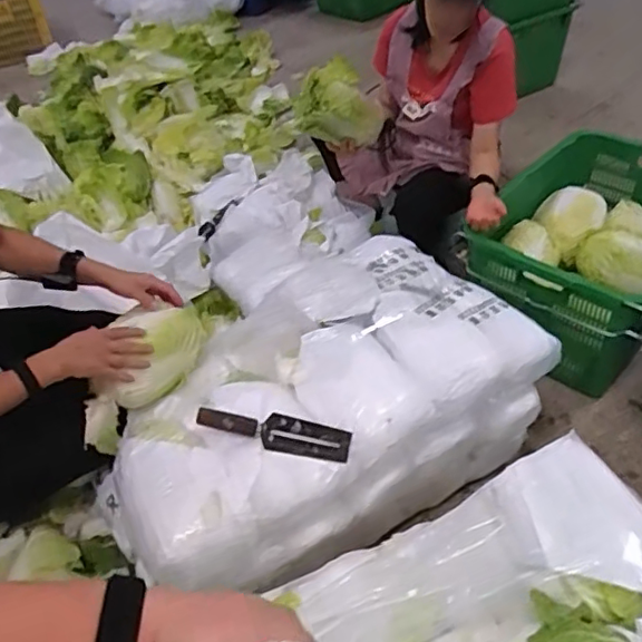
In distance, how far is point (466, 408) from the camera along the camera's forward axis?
1.161m

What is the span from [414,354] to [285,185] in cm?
149.8

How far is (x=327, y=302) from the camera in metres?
1.310

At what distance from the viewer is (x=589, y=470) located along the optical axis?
945 millimetres

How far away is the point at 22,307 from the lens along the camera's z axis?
1.477m

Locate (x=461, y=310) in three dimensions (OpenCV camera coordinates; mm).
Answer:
(271, -20, 1226)

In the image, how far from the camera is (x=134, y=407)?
134.6 cm

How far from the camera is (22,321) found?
147.3 centimetres

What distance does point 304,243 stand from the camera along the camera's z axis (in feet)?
6.772

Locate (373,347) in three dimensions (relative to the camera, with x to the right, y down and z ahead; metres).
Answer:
(0.100, 0.049, 1.198)

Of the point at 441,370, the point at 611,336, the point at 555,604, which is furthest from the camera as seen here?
the point at 611,336

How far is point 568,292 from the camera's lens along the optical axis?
1485 mm

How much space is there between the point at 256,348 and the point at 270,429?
0.291 m

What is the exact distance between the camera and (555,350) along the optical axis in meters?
1.192

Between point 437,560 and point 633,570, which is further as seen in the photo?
point 437,560

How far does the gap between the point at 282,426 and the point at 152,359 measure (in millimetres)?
408

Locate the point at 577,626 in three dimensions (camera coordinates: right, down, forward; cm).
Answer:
(31.2, 37.1, 77.2)

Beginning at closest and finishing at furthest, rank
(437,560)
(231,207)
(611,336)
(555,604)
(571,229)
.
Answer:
1. (555,604)
2. (437,560)
3. (611,336)
4. (571,229)
5. (231,207)

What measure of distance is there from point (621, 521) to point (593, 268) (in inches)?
37.72

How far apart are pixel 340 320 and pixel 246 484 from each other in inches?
15.19

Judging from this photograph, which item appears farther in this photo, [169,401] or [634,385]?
[634,385]

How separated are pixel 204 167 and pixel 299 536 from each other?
2045 mm

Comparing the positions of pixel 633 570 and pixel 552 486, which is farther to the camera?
pixel 552 486
